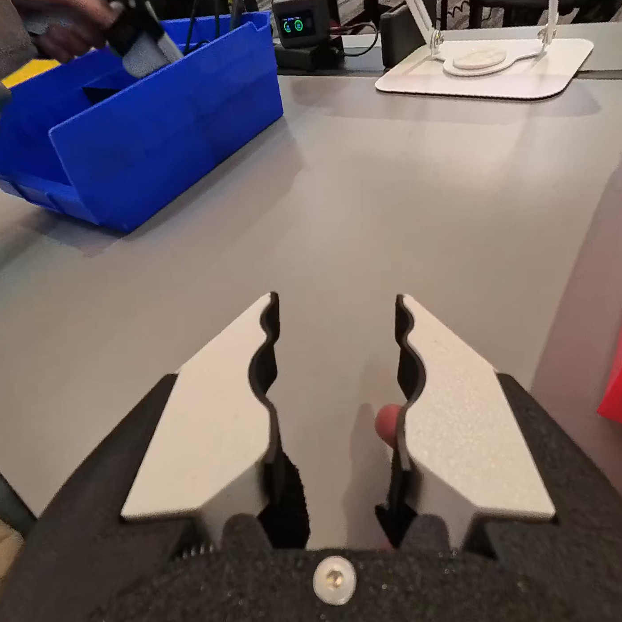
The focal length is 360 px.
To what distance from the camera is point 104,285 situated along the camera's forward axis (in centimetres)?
33.2

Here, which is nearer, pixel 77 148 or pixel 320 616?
pixel 320 616

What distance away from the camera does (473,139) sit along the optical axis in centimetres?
34.9

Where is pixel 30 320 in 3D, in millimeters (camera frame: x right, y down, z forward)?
(-233, 10, 325)

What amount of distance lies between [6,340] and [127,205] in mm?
154

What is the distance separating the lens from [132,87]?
0.334 m

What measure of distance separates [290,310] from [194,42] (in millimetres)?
457

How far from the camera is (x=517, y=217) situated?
0.262 m

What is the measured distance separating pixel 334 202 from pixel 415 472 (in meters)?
0.298

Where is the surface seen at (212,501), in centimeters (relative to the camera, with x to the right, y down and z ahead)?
(-1.7, 3.4, 6.3)

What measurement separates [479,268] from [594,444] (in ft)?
0.414

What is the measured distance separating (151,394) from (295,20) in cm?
65.4

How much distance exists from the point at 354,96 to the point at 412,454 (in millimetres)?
525

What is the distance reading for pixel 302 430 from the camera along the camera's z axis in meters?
0.193

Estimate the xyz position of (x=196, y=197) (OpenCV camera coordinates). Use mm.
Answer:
(-117, -118, 402)

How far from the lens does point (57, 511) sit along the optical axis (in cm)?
6.4

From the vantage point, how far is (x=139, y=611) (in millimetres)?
46

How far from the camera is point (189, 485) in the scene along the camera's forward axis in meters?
0.066

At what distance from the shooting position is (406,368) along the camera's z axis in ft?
0.336
